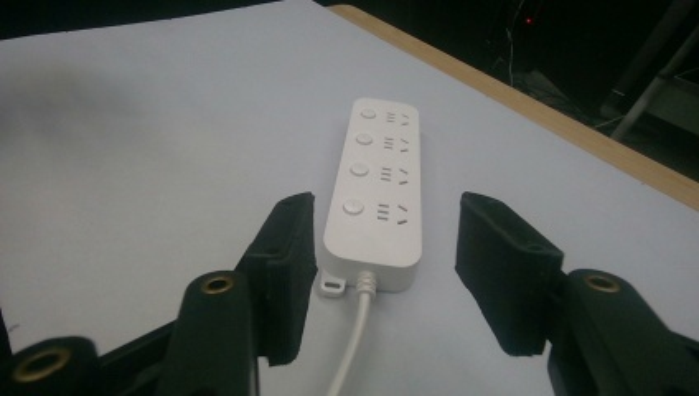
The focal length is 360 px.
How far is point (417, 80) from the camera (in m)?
0.48
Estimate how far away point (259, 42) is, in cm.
51.3
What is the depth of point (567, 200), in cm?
34.2
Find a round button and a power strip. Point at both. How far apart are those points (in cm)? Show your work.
Round button: pixel (353, 207), depth ≈ 25.8 cm
Power strip: pixel (371, 238), depth ≈ 24.1 cm
Gap in the image plane ≈ 2.4 cm
Depth gap = 25.8 - 24.1 = 1.7 cm
Distance = √(gap in the image plane² + depth gap²) = √(2.4² + 1.7²) = 2.9 cm
